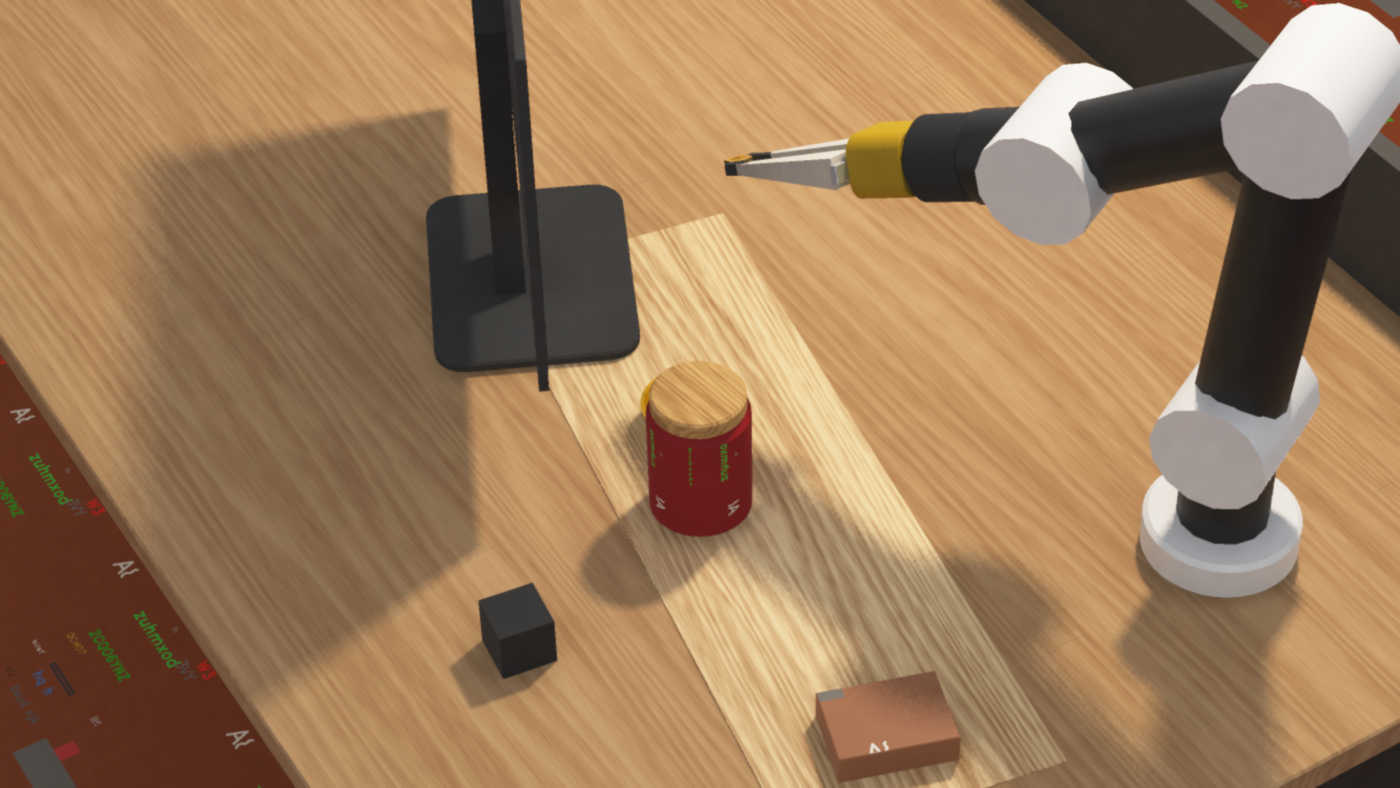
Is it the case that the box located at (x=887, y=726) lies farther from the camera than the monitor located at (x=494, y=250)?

No.

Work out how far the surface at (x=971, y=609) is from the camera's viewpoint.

2.38 m.

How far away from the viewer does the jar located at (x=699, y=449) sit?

2.36 m.

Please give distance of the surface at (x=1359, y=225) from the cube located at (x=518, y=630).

0.80 m.

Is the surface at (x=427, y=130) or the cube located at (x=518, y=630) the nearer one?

The cube located at (x=518, y=630).

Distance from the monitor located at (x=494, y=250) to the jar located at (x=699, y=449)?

0.33 m.

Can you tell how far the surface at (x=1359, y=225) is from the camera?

2.61 m.

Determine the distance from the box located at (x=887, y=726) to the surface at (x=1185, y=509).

0.30 m.

